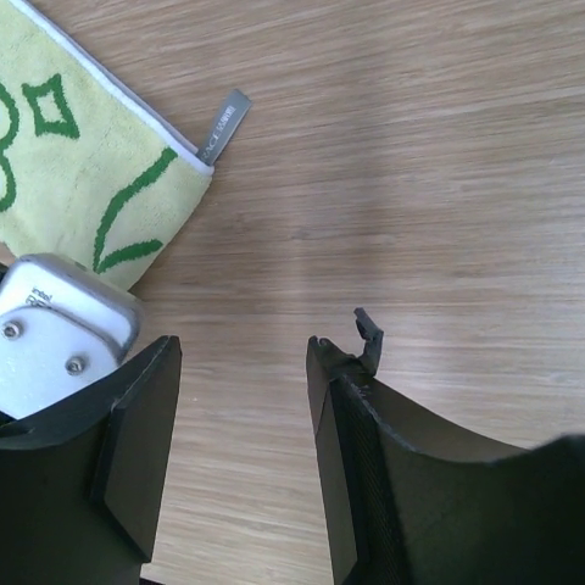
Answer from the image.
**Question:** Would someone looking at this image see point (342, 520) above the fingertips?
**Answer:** no

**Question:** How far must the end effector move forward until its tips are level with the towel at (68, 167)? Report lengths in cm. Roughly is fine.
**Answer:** about 15 centimeters

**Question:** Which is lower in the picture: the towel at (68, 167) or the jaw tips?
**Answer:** the jaw tips

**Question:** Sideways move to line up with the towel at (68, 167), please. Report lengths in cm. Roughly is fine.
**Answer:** 11 centimeters to the left

